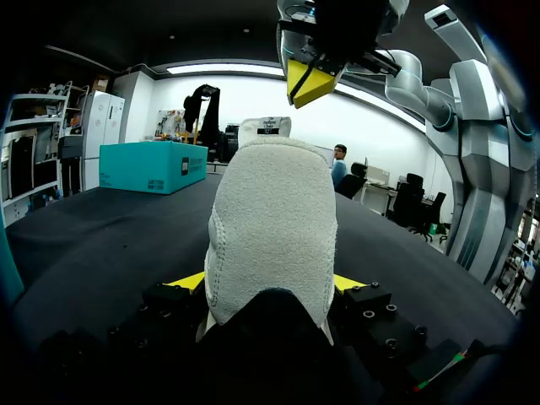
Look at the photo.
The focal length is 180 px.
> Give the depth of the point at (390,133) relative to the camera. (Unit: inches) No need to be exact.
It's 120 in away.
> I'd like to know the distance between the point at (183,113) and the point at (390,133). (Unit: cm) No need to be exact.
Around 435 cm, point to point.
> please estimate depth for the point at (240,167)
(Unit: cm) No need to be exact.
I'd estimate 8 cm.
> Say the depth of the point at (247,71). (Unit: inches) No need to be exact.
That's 98 in.
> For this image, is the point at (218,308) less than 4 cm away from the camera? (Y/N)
N
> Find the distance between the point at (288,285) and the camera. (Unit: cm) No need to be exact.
Roughly 6 cm from the viewpoint.
